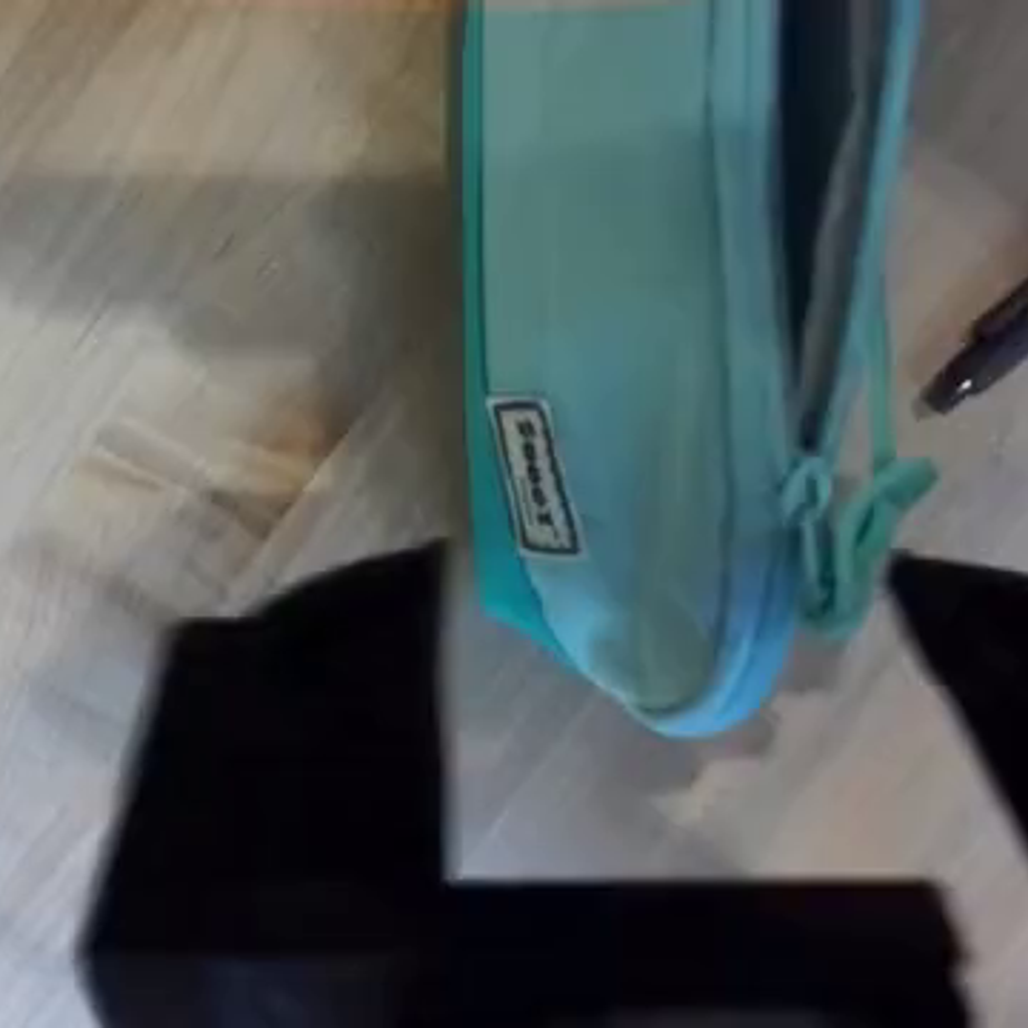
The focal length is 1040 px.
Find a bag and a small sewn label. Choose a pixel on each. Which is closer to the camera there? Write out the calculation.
Bag: at (683, 124), depth ≈ 18.5 cm
Small sewn label: at (543, 518), depth ≈ 21.6 cm
Depths: 18.5 < 21.6
Answer: bag
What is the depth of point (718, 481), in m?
0.20
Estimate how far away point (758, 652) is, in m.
0.19
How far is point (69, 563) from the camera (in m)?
0.25
